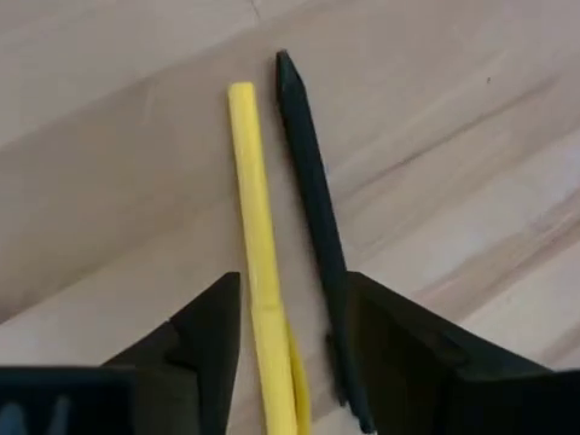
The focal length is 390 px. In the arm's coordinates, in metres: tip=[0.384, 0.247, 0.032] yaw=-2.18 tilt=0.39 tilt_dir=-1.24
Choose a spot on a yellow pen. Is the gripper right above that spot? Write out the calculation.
Yellow pen: at (257, 242)
Spot straight below the gripper: (265, 269)
Gap right in the picture ≈ -0.003 m
Gap up in the picture ≈ 0.009 m
Picture right, in the arm's axes = (cos(yaw), sin(yaw)) = (cos(-2.18), sin(-2.18)) = (-0.572, -0.820)
Picture up, in the arm's axes = (-sin(yaw), cos(yaw)) = (0.820, -0.572)
Move = gap right · picture right + gap up · picture up = -0.003 · (-0.572, -0.820) + 0.009 · (0.820, -0.572) = (0.009, -0.003) m
Goal = tip + move = (0.384, 0.247) + (0.009, -0.003) = (0.393, 0.244) m
Length of the move = √(0.009² + (-0.003)²) = 0.009 m
Lined up (within 0.02 m)? 0.009 < 0.02, so yes
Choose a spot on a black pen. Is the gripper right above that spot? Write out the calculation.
Black pen: at (314, 207)
Spot straight below the gripper: (265, 269)
Gap right in the picture ≈ 0.018 m
Gap up in the picture ≈ 0.021 m
Picture right, in the arm's axes = (cos(yaw), sin(yaw)) = (cos(-2.18), sin(-2.18)) = (-0.572, -0.820)
Picture up, in the arm's axes = (-sin(yaw), cos(yaw)) = (0.820, -0.572)
Move = gap right · picture right + gap up · picture up = 0.018 · (-0.572, -0.820) + 0.021 · (0.820, -0.572) = (0.007, -0.027) m
Goal = tip + move = (0.384, 0.247) + (0.007, -0.027) = (0.391, 0.220) m
Length of the move = √(0.007² + (-0.027)²) = 0.028 m
Lined up (within 0.02 m)? 0.028 ≥ 0.02, so no
